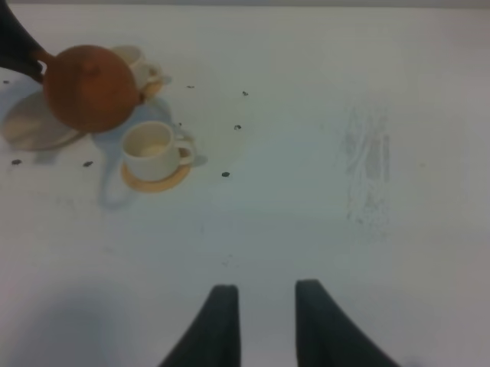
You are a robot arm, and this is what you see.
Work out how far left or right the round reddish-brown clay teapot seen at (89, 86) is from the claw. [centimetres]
13.3 cm to the left to line up with the round reddish-brown clay teapot seen at (89, 86).
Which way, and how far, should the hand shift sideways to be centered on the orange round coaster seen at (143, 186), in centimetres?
For the orange round coaster seen at (143, 186): 9.7 cm to the left.
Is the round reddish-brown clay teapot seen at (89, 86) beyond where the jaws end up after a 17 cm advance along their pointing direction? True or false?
True
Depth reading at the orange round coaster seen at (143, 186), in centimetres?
47.3 cm.
